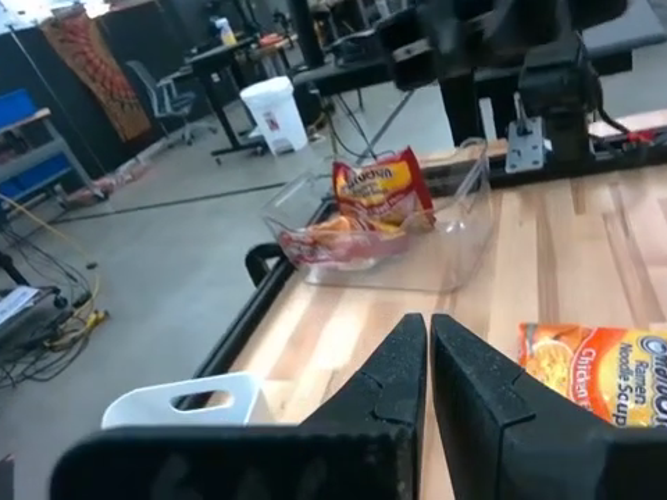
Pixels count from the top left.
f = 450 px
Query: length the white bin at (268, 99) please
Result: approx. 65 cm
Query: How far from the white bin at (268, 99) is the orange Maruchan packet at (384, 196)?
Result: approx. 384 cm
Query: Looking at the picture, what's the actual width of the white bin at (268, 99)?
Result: approx. 40 cm
